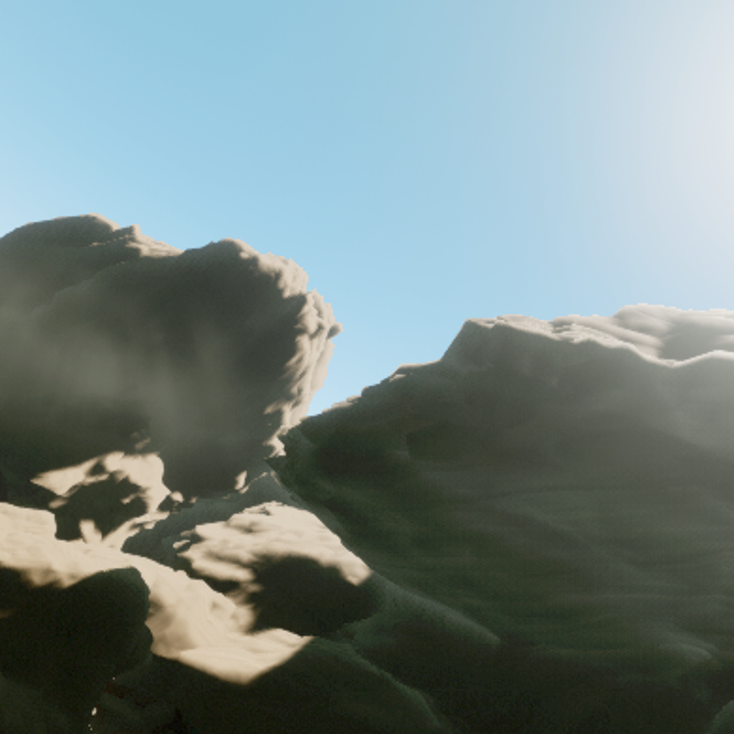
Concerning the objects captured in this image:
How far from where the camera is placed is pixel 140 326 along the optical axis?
42.7 metres

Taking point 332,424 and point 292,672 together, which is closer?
point 332,424

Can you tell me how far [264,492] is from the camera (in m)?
66.8

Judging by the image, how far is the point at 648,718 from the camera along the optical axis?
72.1ft

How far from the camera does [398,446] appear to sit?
643 inches

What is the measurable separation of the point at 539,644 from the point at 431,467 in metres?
10.0

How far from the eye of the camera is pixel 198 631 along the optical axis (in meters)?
31.8

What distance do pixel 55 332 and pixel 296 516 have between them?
24.6m

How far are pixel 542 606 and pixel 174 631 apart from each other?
66.7 feet

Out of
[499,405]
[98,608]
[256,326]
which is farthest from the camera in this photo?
[256,326]

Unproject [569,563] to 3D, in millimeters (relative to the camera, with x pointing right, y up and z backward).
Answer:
(5858, -5863, -18828)

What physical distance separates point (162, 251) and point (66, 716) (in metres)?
43.6

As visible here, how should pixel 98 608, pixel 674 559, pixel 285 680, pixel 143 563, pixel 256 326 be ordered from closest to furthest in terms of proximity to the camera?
1. pixel 98 608
2. pixel 674 559
3. pixel 285 680
4. pixel 143 563
5. pixel 256 326

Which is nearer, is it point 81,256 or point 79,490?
point 79,490

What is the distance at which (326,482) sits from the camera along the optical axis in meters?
17.6

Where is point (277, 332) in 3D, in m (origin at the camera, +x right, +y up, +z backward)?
(-7.73, 2.87, -49.69)

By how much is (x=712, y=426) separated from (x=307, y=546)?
31.4 m

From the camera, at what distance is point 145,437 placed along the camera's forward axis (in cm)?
4098

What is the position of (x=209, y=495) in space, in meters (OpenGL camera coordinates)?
(-15.09, -12.22, -55.50)

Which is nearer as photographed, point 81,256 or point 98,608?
point 98,608

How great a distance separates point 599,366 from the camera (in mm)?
14761

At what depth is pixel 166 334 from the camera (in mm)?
43141

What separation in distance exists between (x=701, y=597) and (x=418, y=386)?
35.5ft
